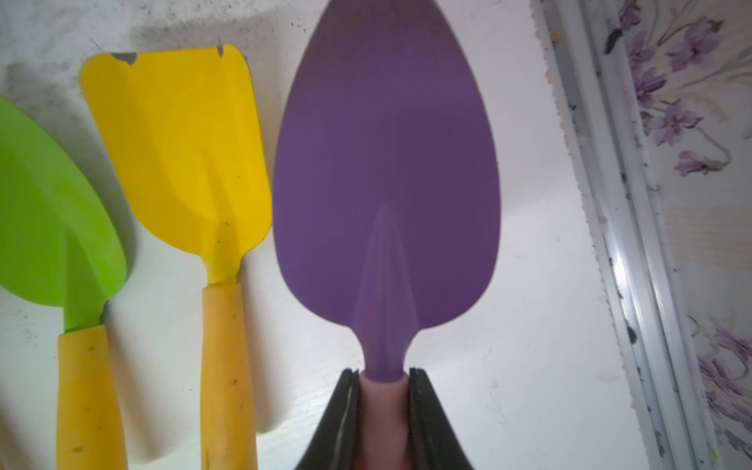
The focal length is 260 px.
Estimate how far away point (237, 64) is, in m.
0.111
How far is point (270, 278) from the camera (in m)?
0.145
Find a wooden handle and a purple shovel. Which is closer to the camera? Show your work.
Wooden handle: pixel (228, 429), depth ≈ 12.6 cm
Purple shovel: pixel (387, 204), depth ≈ 8.1 cm
Compare the depths: 8.1 < 12.6
Answer: purple shovel
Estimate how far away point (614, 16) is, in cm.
16.1
